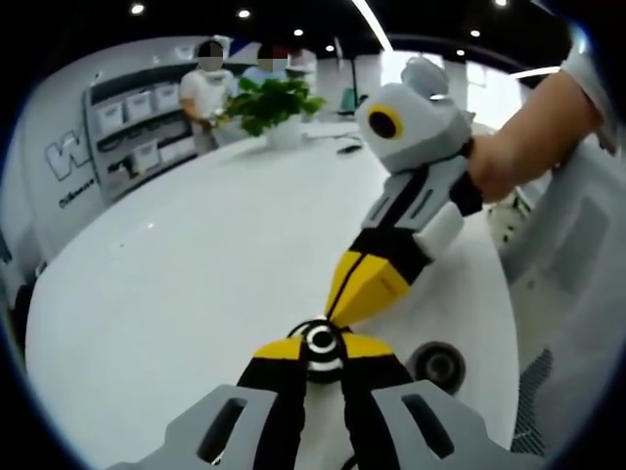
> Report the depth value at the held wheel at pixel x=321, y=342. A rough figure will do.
Roughly 0.12 meters.
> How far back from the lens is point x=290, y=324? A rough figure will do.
Roughly 0.15 meters.
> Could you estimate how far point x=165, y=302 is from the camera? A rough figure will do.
Roughly 0.17 meters.
